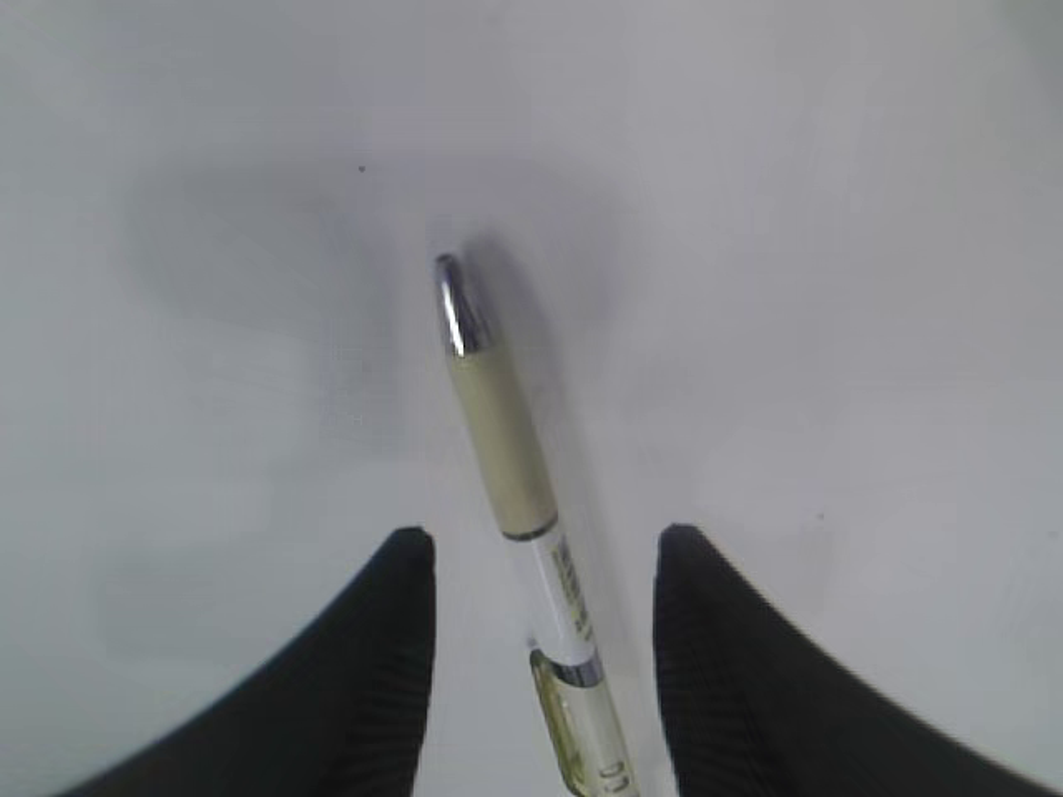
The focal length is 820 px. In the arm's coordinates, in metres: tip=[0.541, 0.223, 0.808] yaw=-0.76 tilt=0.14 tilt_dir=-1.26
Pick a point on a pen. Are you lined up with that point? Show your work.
Pen: pixel (514, 497)
Going straight down, the gripper lands at: (524, 471)
Gap right in the image ≈ -0.002 m
Gap up in the image ≈ -0.006 m
Image right, in the arm's axes = (cos(yaw), sin(yaw)) = (cos(-0.76), sin(-0.76)) = (0.725, -0.689)
Image up, in the arm's axes = (-sin(yaw), cos(yaw)) = (0.689, 0.725)
Move = gap right × image right + gap up × image up = -0.002 × (0.725, -0.689) + (-0.006) × (0.689, 0.725) = (-0.006, -0.003) m
Target = tip + move = (0.541, 0.223) + (-0.006, -0.003) = (0.535, 0.220) m
Distance to move = √((-0.006)² + (-0.003)²) = 0.007 m
Lined up (within 0.02 m)? 0.007 < 0.02, so yes
